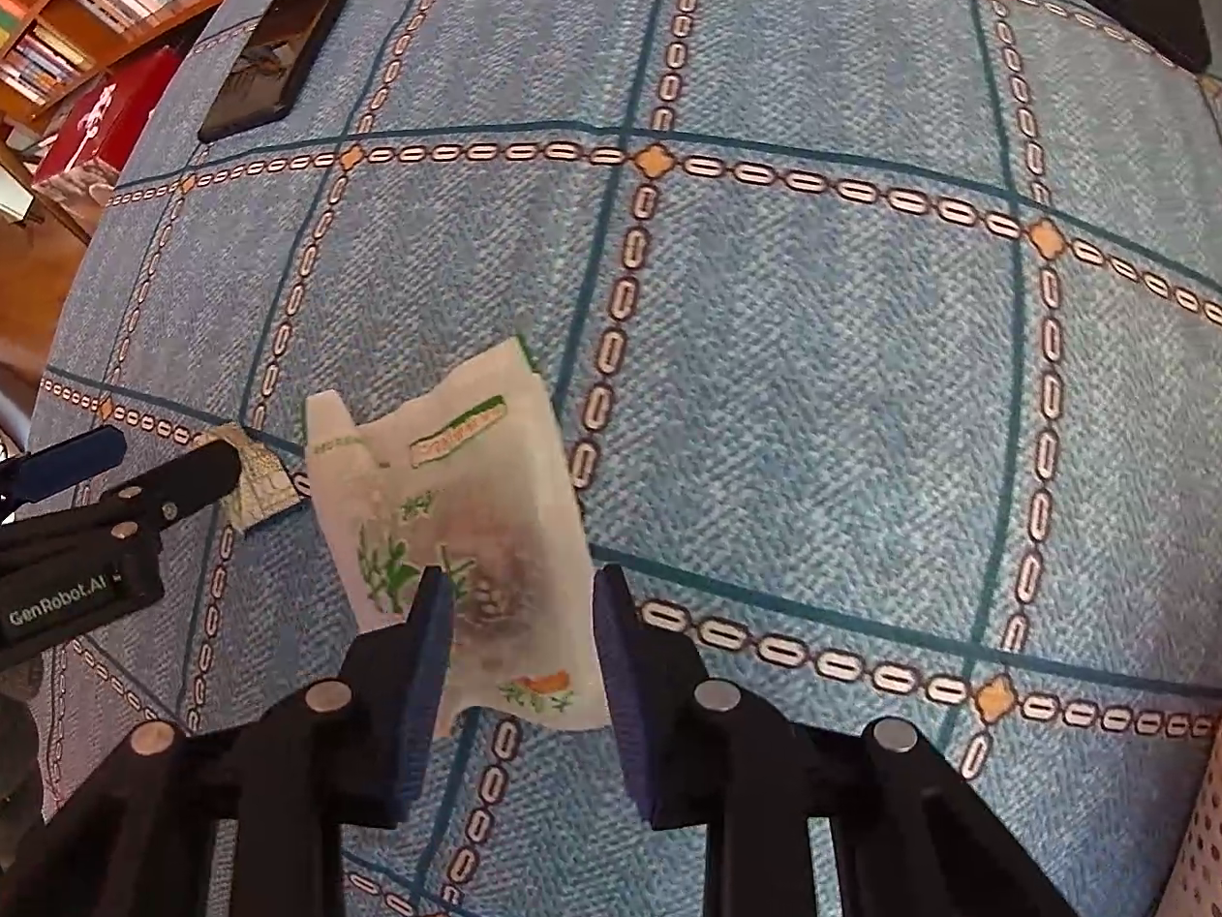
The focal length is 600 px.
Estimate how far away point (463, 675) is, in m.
0.154
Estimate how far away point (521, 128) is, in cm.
18.8
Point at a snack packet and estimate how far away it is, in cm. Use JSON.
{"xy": [459, 479], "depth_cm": 15.9}
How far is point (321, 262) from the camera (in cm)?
21.0
